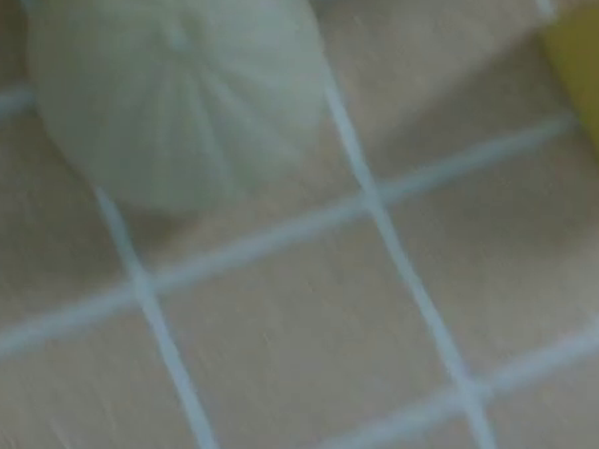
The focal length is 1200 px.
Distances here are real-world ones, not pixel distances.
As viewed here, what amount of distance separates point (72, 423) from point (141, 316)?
0.88 inches

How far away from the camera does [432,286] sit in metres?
0.23

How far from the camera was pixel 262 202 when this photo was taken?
0.729 ft

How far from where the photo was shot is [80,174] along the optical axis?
8.48 inches

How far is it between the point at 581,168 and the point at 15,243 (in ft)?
0.36

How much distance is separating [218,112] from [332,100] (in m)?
0.04

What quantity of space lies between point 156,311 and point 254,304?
18 millimetres

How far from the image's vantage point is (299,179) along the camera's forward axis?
0.22 m

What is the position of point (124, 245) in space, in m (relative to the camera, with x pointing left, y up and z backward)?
(0.032, -0.004, -0.217)

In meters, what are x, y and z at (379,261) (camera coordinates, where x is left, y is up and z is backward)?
(-0.015, -0.007, -0.226)

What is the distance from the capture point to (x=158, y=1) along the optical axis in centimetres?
18.6

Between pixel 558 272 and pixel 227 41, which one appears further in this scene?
pixel 558 272

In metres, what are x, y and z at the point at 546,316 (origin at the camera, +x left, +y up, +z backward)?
(-0.047, -0.018, -0.233)

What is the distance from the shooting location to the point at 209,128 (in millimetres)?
190

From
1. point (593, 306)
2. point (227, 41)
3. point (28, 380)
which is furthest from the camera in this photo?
point (593, 306)

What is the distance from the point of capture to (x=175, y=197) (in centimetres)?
19.7

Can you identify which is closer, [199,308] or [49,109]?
[49,109]

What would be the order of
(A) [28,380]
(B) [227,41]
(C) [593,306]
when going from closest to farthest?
(B) [227,41]
(A) [28,380]
(C) [593,306]

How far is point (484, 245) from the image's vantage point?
0.23 meters

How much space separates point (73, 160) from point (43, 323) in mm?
34

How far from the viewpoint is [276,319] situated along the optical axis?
0.728 ft

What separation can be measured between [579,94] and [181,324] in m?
0.09

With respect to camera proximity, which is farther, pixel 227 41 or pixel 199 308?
pixel 199 308
